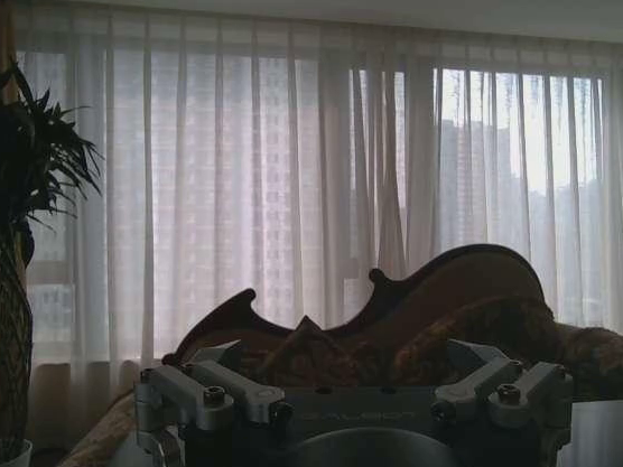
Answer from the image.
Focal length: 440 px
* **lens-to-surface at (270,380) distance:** 1.5 m
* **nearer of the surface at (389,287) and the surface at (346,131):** The surface at (389,287)
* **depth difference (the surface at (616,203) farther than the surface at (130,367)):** 0.5 m
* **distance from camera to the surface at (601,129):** 2.8 m
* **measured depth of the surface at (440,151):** 2.6 m
